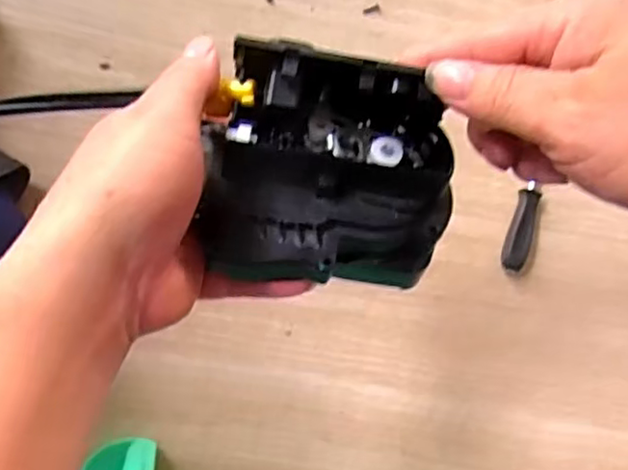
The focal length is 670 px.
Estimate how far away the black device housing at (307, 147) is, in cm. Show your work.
Edges: (205, 162), (453, 162)
Physical size ≈ 10.7 cm
Size in the image = 453 − 205 = 248 px
Distance = focal length × physical size ÷ size in the image = 670 × 10.7 ÷ 248 = 28.9 cm
